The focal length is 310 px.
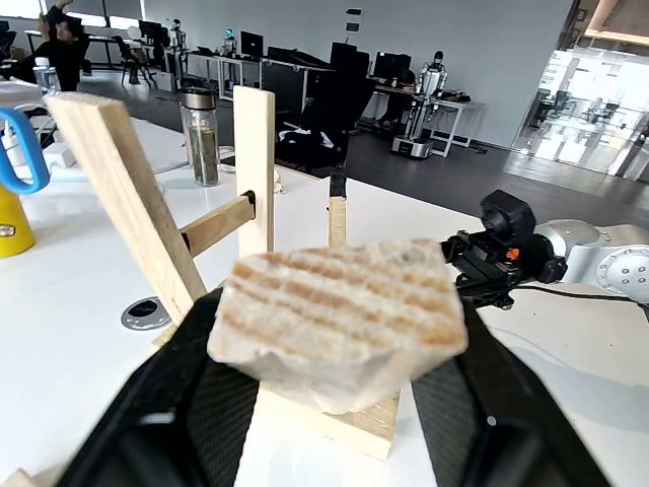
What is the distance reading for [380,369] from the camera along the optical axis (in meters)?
0.062

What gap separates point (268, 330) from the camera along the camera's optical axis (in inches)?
2.38

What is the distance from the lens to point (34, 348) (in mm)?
301

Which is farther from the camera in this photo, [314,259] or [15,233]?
[15,233]

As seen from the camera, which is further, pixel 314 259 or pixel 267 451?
pixel 267 451

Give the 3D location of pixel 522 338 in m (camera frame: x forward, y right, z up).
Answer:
(0.397, 0.246, -0.093)

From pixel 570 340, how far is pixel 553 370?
0.076 metres

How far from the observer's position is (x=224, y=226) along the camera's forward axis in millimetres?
268

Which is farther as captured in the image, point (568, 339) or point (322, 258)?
point (568, 339)

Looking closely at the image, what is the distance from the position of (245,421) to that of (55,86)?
1336 millimetres

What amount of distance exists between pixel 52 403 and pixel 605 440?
1.660 feet

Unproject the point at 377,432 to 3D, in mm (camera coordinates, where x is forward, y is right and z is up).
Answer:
(247, 37, -134)

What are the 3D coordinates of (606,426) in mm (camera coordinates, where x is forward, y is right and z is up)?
(304, 276, -161)

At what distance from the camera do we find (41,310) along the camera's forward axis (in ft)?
1.121

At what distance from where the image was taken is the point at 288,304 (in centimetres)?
6.3

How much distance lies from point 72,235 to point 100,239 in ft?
0.150

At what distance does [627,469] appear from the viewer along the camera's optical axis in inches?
10.58

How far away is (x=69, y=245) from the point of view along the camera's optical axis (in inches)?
17.66

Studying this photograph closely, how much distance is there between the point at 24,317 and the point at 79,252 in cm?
13.2

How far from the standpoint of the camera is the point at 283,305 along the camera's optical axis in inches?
2.48

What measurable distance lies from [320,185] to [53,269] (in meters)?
0.547

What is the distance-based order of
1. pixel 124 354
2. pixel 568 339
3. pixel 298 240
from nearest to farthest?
pixel 124 354
pixel 568 339
pixel 298 240

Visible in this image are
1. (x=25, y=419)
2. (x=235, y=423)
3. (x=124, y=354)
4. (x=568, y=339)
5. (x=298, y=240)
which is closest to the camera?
(x=235, y=423)
